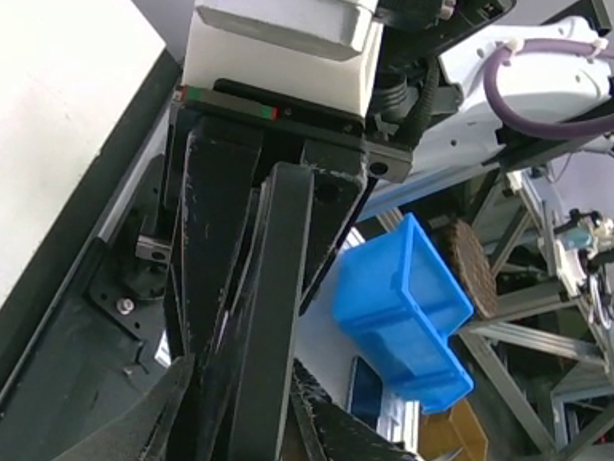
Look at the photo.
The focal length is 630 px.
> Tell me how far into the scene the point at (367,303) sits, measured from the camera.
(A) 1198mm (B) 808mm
(B) 808mm
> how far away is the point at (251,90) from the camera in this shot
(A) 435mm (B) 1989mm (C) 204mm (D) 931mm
(C) 204mm
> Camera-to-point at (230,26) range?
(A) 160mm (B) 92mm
(A) 160mm
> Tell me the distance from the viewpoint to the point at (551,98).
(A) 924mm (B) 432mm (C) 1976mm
(B) 432mm
